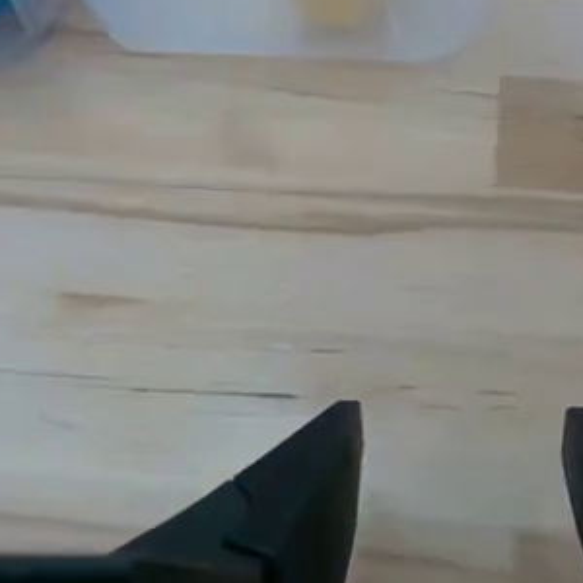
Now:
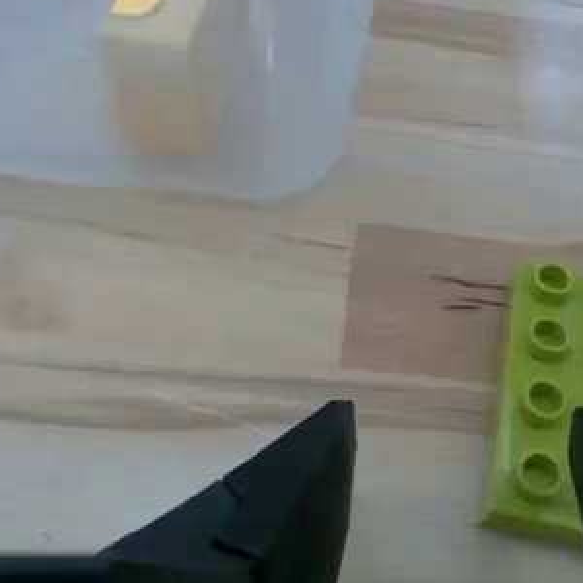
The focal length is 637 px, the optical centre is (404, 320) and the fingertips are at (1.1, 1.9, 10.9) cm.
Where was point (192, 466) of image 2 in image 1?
[386, 258]
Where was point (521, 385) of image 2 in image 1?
out of view
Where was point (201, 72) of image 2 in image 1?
out of view
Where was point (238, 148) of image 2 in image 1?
[395, 17]
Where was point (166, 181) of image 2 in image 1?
[336, 51]
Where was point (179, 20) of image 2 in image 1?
out of view
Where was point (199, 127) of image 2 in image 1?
[358, 4]
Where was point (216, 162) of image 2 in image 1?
[374, 31]
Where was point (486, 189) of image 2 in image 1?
out of view
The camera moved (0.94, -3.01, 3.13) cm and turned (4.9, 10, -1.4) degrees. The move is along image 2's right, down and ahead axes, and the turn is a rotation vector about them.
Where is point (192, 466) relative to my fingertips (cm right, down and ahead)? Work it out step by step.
Match in image 1: (386, 258)
Lens distortion: small
With the camera's turn undone = (386, 258) rotated by (-4.9, -10, 1.4) degrees = (274, 310)
Disparity in y = 310 - 466 = -156 px
Pixels from centre = 310 - 320 = -10 px
Depth = (focal length × move down - pixels from centre × move ahead) / disparity = (637 × (-3.01) - (-10) × 3.13) / (-156) = (-1917.37 - (-31.3)) / (-156) = -1886.07 / (-156) = 12.1 cm
Right of the camera = (x - centre x) × depth / focal length = (192 - 404) × 12.1 / 637 = -4.0 cm
Down from the camera = (y - centre y) × depth / focal length = (466 - 320) × 12.1 / 637 = 2.8 cm
Offset = (right, down, depth) - fingertips = (-4.0, 2.8, 12.1) - (1.1, 1.9, 10.9) = (-5.1, 0.9, 1.2) cm
Between the fingers? no
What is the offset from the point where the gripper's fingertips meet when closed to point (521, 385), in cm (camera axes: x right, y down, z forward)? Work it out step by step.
Match in image 1: out of view, so can't triangulate
Estimated depth ≈ 13.2 cm
Right of the camera = (x - centre x) × depth / focal length = (521 - 404) × 13.2 / 637 = 2.4 cm
Down from the camera = (y - centre y) × depth / focal length = (385 - 320) × 13.2 / 637 = 1.3 cm
Offset = (right, down, depth) - fingertips = (2.4, 1.3, 13.2) - (1.1, 1.9, 10.9) = (1.3, -0.6, 2.3) cm
Between the fingers? no
